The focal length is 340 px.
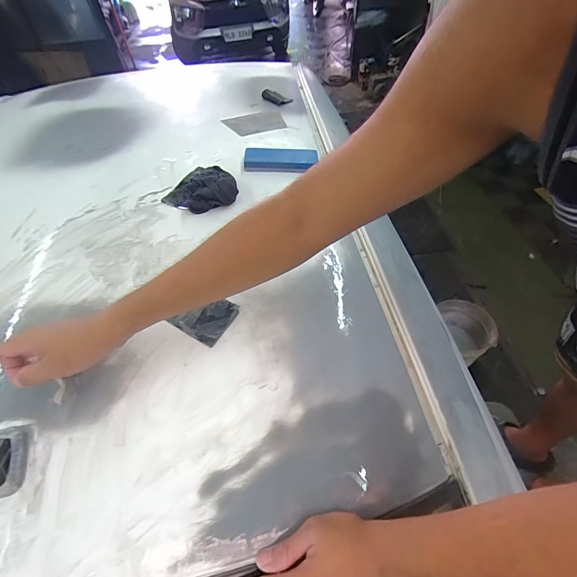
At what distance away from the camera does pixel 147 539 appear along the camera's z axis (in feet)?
1.167

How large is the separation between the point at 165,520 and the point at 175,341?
200 millimetres

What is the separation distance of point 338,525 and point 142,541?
0.675 feet

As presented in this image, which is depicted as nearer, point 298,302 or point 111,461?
point 111,461

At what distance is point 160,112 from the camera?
32.69 inches

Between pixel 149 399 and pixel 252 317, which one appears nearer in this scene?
pixel 149 399

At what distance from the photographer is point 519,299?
6.562 ft

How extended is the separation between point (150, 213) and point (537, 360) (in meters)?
2.022

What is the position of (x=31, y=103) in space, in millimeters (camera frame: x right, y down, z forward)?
(-665, -480, 877)

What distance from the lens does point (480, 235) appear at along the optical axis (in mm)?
2145

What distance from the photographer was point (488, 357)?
1911mm

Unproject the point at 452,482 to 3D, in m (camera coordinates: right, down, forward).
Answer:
(0.198, 0.235, 0.410)

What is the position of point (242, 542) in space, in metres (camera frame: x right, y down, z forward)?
(-0.049, 0.268, 0.358)

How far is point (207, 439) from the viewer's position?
15.67 inches

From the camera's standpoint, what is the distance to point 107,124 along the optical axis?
769 millimetres

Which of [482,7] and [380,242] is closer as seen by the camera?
[482,7]

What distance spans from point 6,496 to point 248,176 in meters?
0.562

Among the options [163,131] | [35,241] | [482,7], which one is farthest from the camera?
[163,131]

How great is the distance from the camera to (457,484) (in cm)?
40.7

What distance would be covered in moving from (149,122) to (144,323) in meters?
0.629

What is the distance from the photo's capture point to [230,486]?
379mm

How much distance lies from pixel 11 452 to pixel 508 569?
1.579 feet

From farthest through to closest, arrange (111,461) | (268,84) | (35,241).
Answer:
(268,84), (35,241), (111,461)
